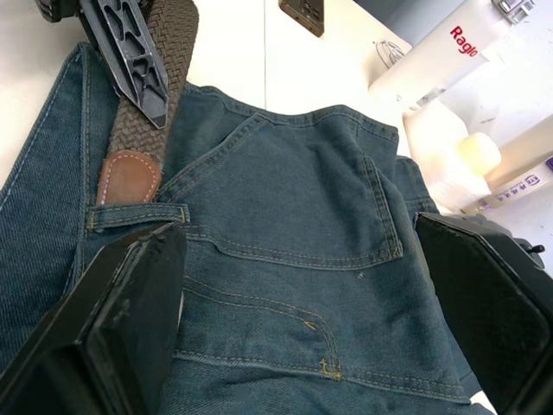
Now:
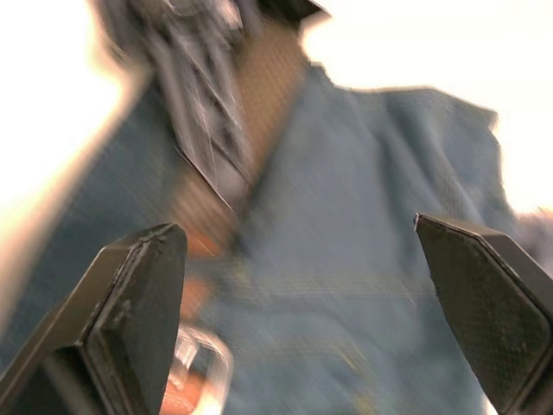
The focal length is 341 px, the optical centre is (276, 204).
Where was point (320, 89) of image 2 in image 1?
[245, 110]
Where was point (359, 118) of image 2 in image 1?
[281, 130]
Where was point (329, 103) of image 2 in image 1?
[254, 119]
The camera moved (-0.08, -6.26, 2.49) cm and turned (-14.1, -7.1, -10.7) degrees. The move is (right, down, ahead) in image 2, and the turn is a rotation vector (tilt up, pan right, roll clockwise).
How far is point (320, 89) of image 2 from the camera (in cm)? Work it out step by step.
Match in image 1: (245, 110)
Lens distortion: small
Without the rotation = (245, 110) rotated by (14.1, 7.1, 10.7) degrees = (315, 11)
Parallax in y = 11 − 89 = -78 px
Pixels from centre = 11 − 204 = -193 px
Depth = (focal length × move down − pixels from centre × move ahead) ÷ parallax = (341 × (-6.26) − (-193) × 2.49) ÷ (-78) = (-2134.66 − (-480.57)) ÷ (-78) = -1654.09 ÷ (-78) = 21.2 cm
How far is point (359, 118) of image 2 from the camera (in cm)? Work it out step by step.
Match in image 1: (281, 130)
Lens distortion: small
Without the rotation = (281, 130) rotated by (14.1, 7.1, 10.7) degrees = (349, 41)
Parallax in y = 41 − 118 = -77 px
Pixels from centre = 41 − 204 = -163 px
Depth = (focal length × move down − pixels from centre × move ahead) ÷ parallax = (341 × (-6.26) − (-163) × 2.49) ÷ (-77) = (-2134.66 − (-405.87)) ÷ (-77) = -1728.79 ÷ (-77) = 22.5 cm
